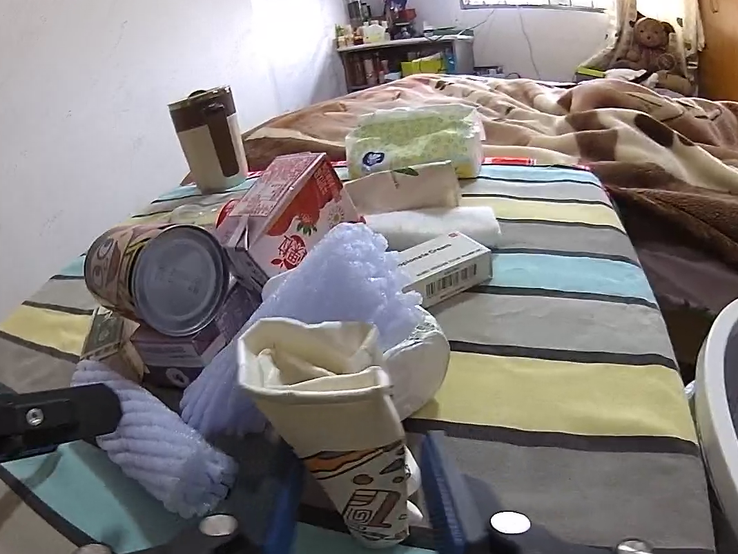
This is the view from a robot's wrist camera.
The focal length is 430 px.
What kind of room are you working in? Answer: A bedroom
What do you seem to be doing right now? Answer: Gripping a crumpled paper cup, perhaps clearing clutter
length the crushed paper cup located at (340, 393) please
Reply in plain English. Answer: The longest side of the crushed paper cup located at (340, 393) is approximately 6.0 cm.
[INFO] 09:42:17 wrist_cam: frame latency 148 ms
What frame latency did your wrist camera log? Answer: The logged frame latency was 148 ms.
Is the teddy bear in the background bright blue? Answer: No, it's brown.
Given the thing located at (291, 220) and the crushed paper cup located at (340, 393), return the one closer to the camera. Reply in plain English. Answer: In this photo, of the thing located at (291, 220) and the crushed paper cup located at (340, 393), the one closer to the camera is the crushed paper cup.
